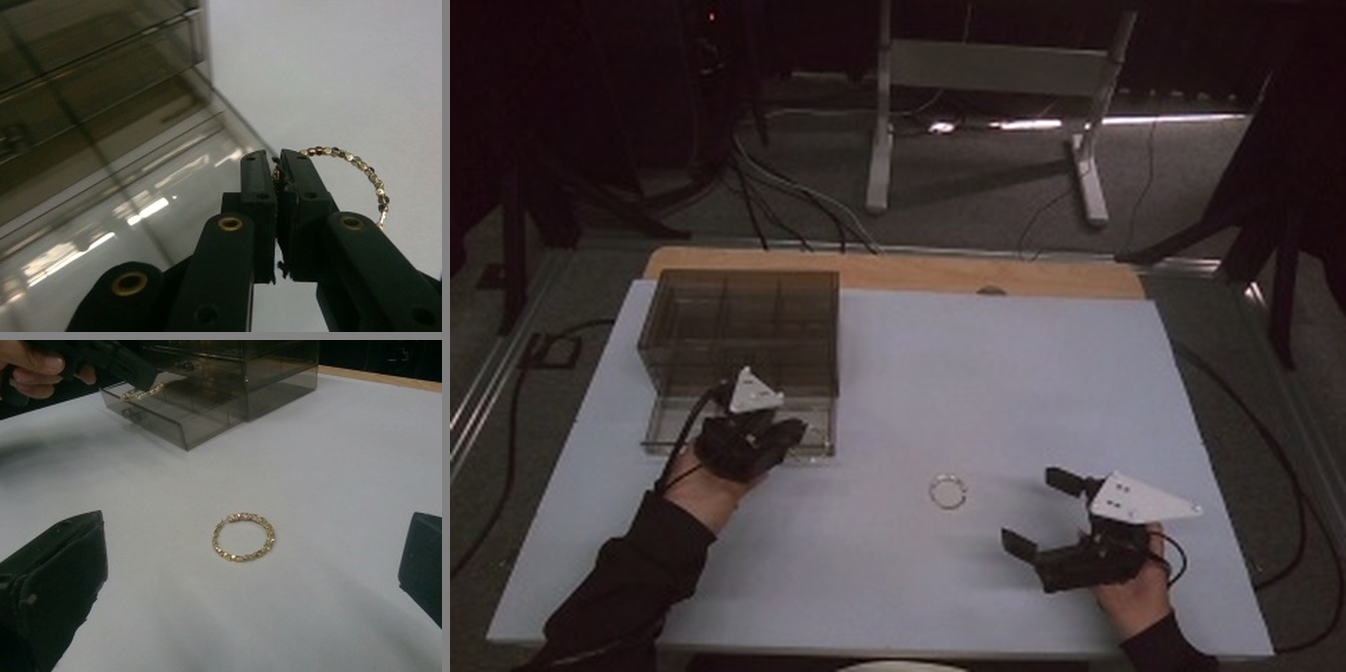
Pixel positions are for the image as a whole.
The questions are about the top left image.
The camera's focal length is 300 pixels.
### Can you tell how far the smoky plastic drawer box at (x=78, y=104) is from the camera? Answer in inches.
5.8 inches

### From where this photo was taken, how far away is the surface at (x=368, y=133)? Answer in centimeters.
19.8 centimeters

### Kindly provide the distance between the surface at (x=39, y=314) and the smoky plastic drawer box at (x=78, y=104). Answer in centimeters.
10.3 centimeters

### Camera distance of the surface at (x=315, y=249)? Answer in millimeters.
79 millimeters

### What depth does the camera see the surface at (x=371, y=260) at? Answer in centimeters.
5.8 centimeters

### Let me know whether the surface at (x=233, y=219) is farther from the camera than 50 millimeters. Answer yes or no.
yes

